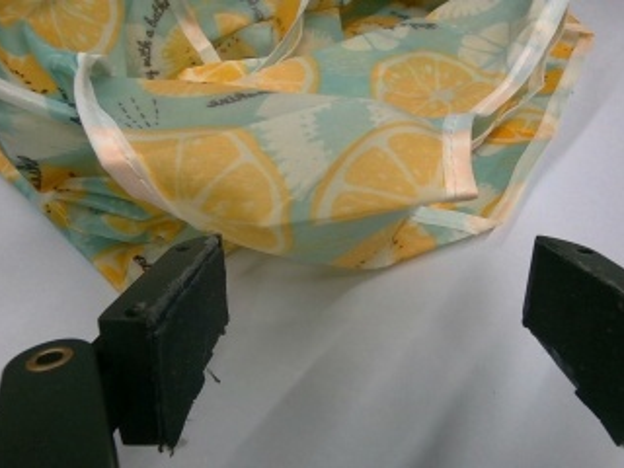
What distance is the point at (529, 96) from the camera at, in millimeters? 191
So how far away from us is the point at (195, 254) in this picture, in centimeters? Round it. 9
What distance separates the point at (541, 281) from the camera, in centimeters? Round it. 9
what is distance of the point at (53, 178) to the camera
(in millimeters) 138
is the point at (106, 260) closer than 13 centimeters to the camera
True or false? False
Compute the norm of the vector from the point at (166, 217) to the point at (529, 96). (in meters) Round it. 0.17
